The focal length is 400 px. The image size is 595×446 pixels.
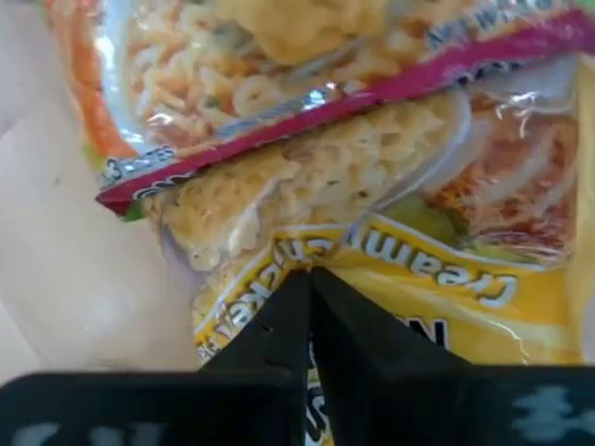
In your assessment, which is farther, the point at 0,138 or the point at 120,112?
the point at 0,138

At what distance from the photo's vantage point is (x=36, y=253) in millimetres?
150

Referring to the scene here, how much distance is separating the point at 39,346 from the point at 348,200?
146mm

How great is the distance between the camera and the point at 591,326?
0.398 feet

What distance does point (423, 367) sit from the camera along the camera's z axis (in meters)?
0.059

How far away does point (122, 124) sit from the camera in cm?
10.3

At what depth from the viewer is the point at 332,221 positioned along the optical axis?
9.9cm

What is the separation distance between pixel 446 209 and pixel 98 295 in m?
0.125

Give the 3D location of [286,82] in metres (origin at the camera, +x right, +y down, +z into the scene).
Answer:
(-0.003, -0.034, 0.097)

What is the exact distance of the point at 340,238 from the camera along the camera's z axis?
100 mm

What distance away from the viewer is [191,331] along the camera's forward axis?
5.54 inches

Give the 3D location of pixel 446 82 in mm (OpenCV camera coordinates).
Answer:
(34, -32, 92)

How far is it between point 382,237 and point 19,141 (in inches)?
5.35

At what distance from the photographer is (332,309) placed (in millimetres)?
82

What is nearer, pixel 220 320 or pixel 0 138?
pixel 220 320

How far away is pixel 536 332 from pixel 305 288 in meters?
0.060

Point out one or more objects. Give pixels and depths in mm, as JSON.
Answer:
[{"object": "yellow packet", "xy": [472, 311], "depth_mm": 102}]
